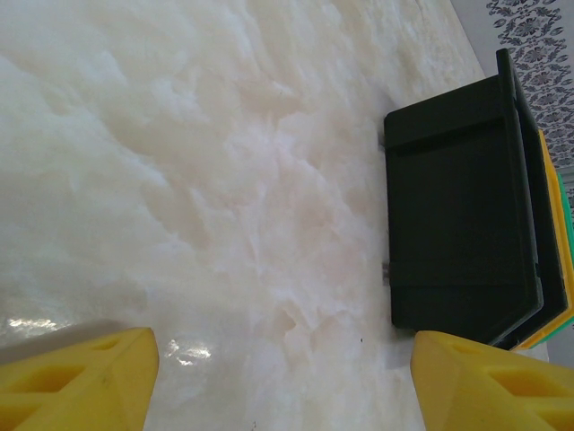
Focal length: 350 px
Prompt: At which pixel can you see a black bin, and how far away, in mm?
Response: (457, 206), 200 millimetres

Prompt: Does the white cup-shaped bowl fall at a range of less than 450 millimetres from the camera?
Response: not in view

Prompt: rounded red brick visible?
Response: nope

